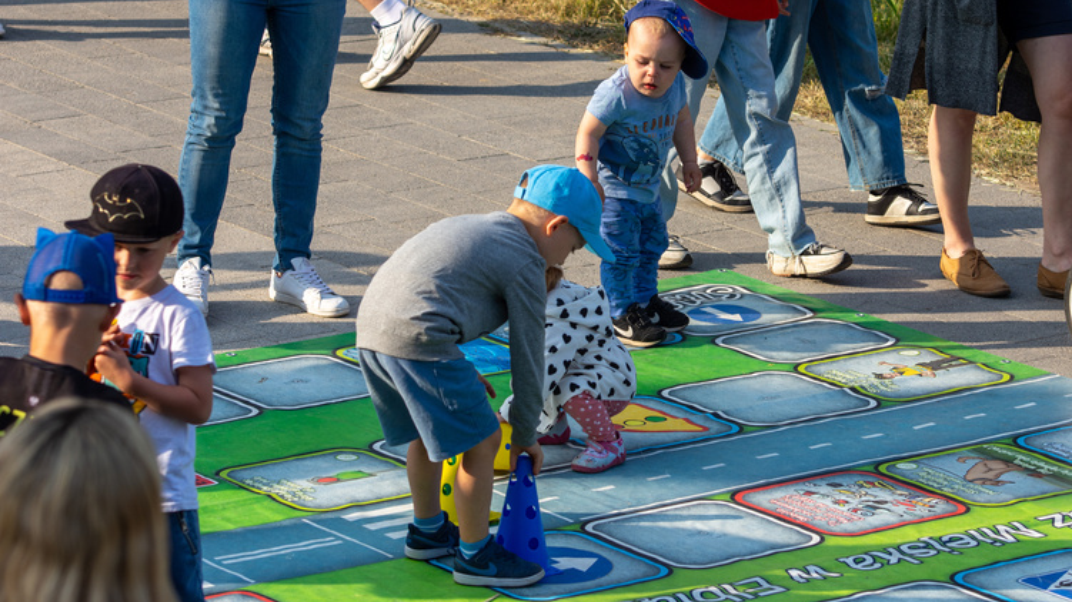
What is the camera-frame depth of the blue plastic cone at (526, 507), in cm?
776.9
